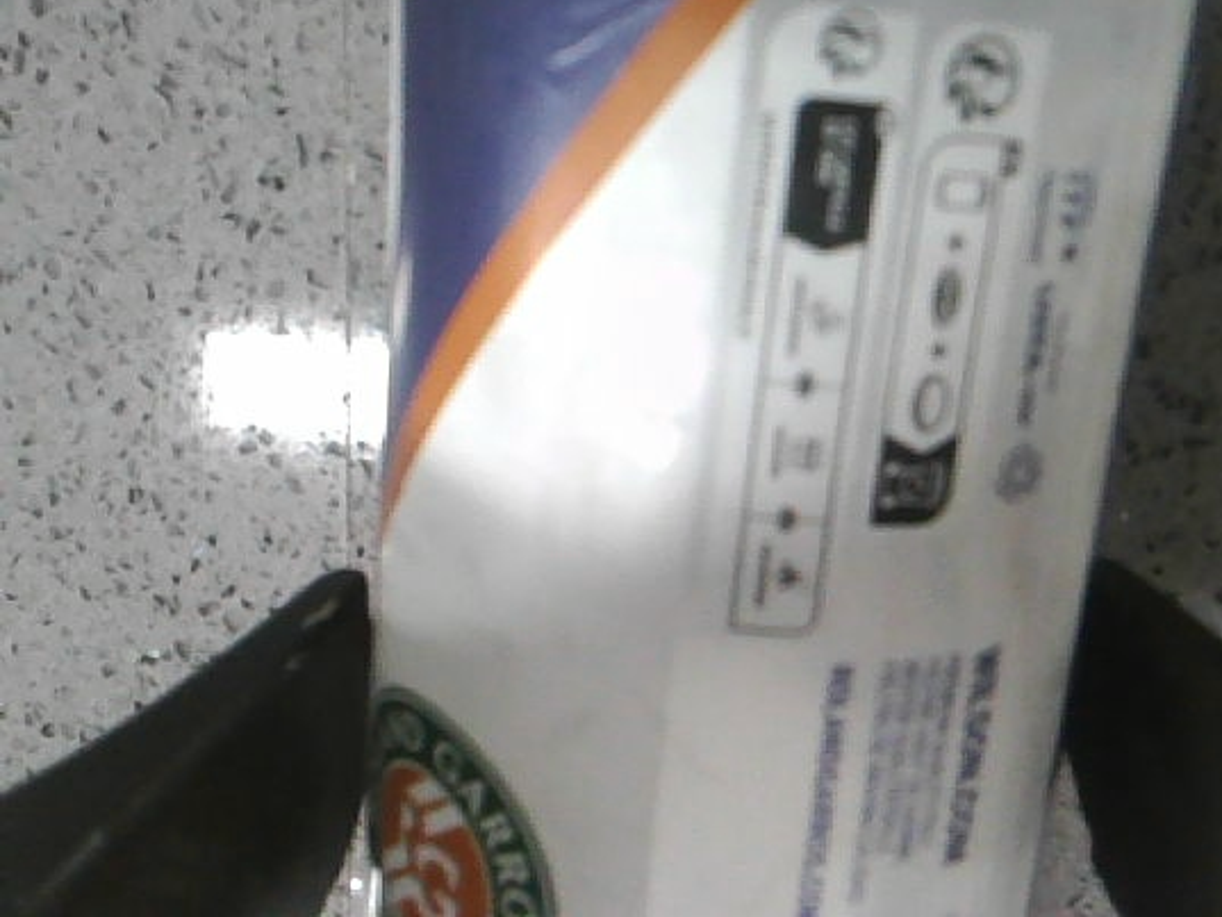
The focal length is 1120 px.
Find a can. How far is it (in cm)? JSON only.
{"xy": [786, 119], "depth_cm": 7.5}
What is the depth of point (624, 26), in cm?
7.4
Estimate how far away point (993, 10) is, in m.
0.077
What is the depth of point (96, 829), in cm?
7.6
